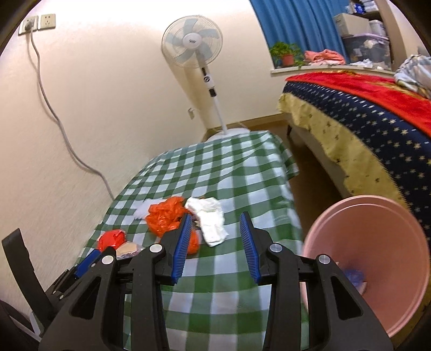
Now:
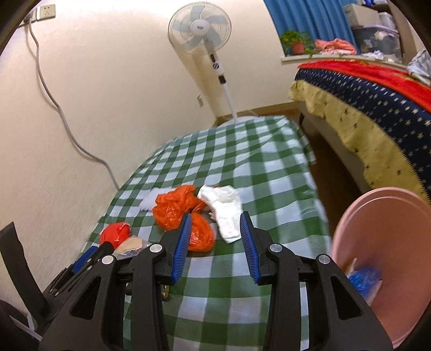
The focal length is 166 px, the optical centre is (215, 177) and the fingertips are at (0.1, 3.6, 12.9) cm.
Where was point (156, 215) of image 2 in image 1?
[149, 223]
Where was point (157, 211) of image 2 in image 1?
[150, 219]
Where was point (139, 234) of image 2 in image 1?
[133, 240]
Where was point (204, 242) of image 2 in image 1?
[190, 246]
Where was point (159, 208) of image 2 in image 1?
[152, 217]
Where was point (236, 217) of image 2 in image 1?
[218, 224]
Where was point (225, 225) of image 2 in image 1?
[208, 231]
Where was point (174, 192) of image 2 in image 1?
[164, 203]
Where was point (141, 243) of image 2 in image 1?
[136, 247]
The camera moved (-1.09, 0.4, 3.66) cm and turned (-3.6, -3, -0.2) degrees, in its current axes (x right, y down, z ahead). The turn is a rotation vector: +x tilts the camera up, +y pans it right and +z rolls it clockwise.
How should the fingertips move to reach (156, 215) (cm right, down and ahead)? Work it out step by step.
Match in image 1: (149, 223)
Lens distortion: small
Without the rotation = (149, 223) rotated by (3.6, 3, 0.2) degrees = (160, 211)
Disparity in x = 160 - 156 = 4 px, too small to triangulate
Depth by eye ≈ 22.4 cm
Right of the camera ≈ -8.4 cm
Down from the camera ≈ 5.5 cm
Offset = (right, down, depth) - fingertips = (-8.4, 5.5, 22.4) - (0.1, 3.6, 12.9) = (-8.5, 1.9, 9.5) cm
Would the fingertips close on that exact spot? no
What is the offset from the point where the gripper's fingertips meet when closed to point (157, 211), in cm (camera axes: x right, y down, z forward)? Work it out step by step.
Match in image 1: (150, 219)
Lens distortion: small
Without the rotation = (150, 219) rotated by (3.6, 3, 0.2) degrees = (161, 207)
Disparity in x = 161 - 157 = 4 px, too small to triangulate
Depth by eye ≈ 22.7 cm
Right of the camera ≈ -8.4 cm
Down from the camera ≈ 5.0 cm
Offset = (right, down, depth) - fingertips = (-8.4, 5.0, 22.7) - (0.1, 3.6, 12.9) = (-8.5, 1.4, 9.8) cm
Would the fingertips close on that exact spot? no
